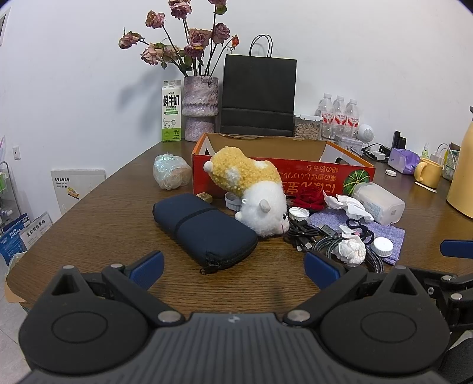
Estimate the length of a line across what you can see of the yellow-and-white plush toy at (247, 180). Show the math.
Actual size ≈ 13.6 cm
Edges: (225, 147), (282, 233)
Apparent size = √((282 - 225)² + (233 - 147)²) = 103 px
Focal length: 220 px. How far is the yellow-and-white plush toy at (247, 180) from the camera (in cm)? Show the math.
Depth = focal length × actual size / apparent size = 220 × 13.6 / 103 = 29.0 cm
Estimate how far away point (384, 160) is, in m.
0.766
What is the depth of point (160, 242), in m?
0.253
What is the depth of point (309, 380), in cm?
3.4
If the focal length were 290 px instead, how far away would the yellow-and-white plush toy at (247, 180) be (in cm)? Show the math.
Depth = focal length × actual size / apparent size = 290 × 13.6 / 103 = 38.3 cm
